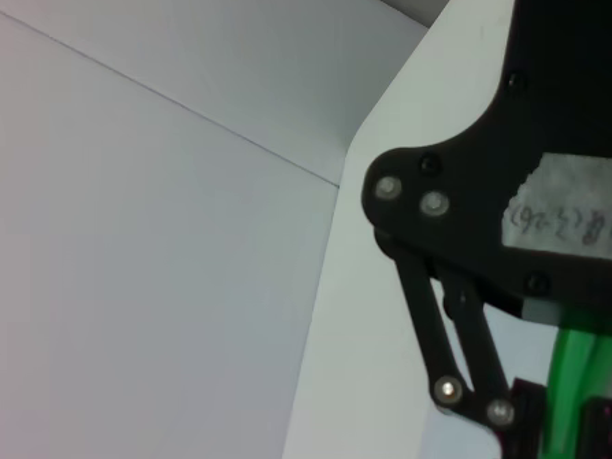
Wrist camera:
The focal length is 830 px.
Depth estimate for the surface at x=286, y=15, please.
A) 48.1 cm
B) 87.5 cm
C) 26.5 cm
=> B
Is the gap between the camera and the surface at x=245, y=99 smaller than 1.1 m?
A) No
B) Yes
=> B
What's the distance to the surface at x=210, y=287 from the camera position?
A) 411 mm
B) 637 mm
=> B
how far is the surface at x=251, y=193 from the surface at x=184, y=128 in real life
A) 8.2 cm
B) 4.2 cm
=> A
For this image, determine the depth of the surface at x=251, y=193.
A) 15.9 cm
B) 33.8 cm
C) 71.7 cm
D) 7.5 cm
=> C
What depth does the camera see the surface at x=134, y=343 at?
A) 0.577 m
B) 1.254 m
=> A
